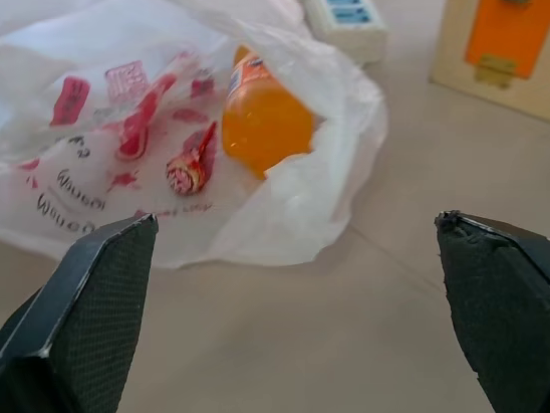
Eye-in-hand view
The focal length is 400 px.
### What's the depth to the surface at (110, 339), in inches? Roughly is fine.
3 inches

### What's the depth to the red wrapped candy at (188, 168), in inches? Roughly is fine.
9 inches

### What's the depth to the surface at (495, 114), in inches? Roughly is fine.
12 inches

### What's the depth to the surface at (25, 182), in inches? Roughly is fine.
9 inches

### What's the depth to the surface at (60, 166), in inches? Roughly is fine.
9 inches

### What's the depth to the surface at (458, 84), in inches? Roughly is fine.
13 inches

